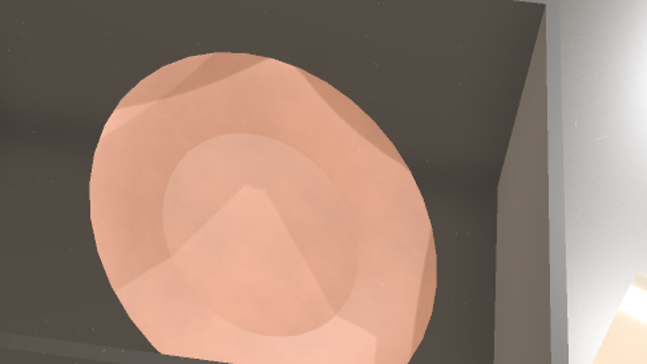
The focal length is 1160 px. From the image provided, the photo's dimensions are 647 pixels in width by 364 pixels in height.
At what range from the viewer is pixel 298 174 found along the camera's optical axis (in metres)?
0.715

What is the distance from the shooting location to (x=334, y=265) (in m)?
0.700

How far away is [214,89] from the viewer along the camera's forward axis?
2.291 ft

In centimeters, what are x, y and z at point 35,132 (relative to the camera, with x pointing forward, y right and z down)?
(84.6, -21.3, -3.7)

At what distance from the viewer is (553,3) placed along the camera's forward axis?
713 millimetres

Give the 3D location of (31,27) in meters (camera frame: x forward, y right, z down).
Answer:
(0.773, -0.197, -0.104)

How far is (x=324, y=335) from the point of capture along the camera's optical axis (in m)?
0.672

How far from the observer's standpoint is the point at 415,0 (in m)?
0.721

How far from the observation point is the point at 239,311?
0.652 m

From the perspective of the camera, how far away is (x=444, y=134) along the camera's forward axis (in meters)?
0.805

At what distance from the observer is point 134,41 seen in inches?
30.40

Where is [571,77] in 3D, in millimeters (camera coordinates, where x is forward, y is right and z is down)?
(922, 195, -82)
